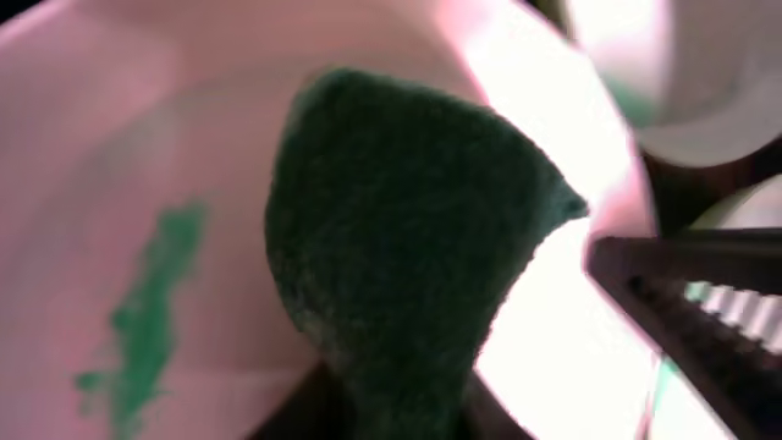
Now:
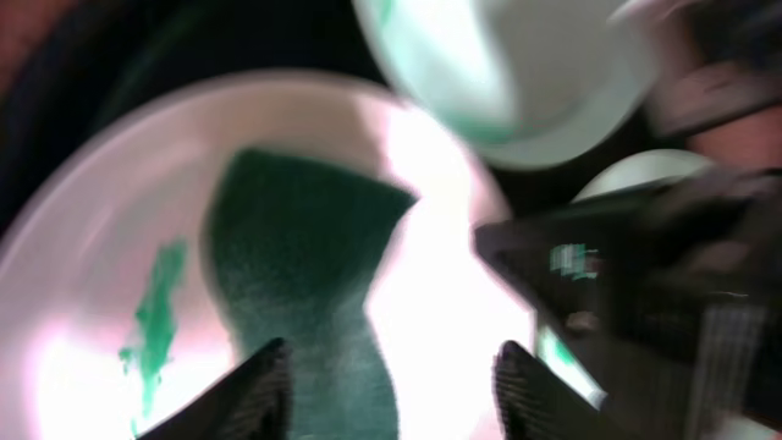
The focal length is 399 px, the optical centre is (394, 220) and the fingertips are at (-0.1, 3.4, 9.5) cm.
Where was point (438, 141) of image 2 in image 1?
[593, 110]
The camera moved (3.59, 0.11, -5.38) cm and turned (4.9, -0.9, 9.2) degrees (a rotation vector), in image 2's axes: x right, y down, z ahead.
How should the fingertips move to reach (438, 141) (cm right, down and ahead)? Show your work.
In image 1: (593, 110)
Lens distortion: small
Corrected for the turn = (593, 110) rotated by (-4.9, 0.9, -9.2) degrees = (579, 115)
Shift in x = 579 - 438 = 141 px
Pixels from centre = 579 - 394 = 185 px
Depth = (focal length * move right - pixels from centre * move ahead) / shift = (399 * 3.59 - 185 * (-5.38)) / 141 = (1432.41 - (-995.3)) / 141 = 2427.71 / 141 = 17.2 cm
Right of the camera = (x - centre x) * depth / focal length = (438 - 394) * 17.2 / 399 = 1.9 cm
Down from the camera = (y - centre y) * depth / focal length = (141 - 220) * 17.2 / 399 = -3.4 cm
Offset = (right, down, depth) - fingertips = (1.9, -3.4, 17.2) - (-0.1, 3.4, 9.5) = (2.0, -6.8, 7.7) cm
Between the fingers? no
